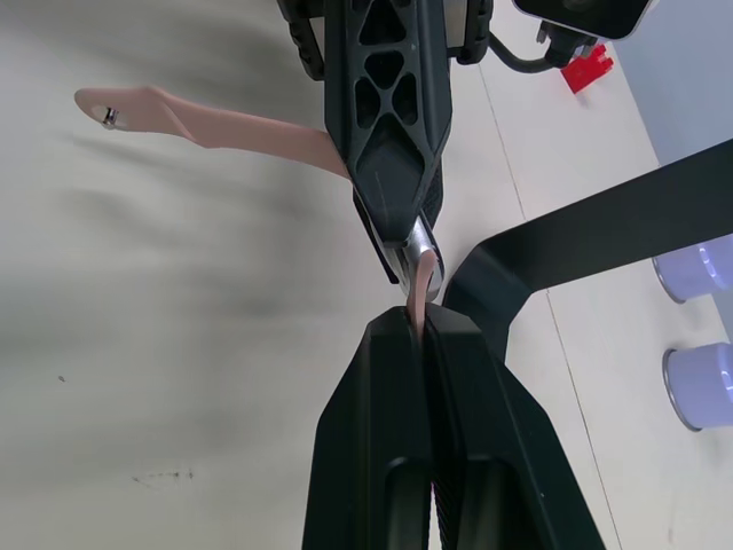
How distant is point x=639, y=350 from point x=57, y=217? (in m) ~0.423 m
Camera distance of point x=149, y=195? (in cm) 16.4 cm or so.
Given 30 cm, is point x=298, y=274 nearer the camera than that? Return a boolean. true
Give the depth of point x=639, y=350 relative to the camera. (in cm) 38.8 cm or so.
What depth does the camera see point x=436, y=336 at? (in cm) Looks like 7.6 cm.
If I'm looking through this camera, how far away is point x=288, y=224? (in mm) Roughly 199 mm from the viewpoint.
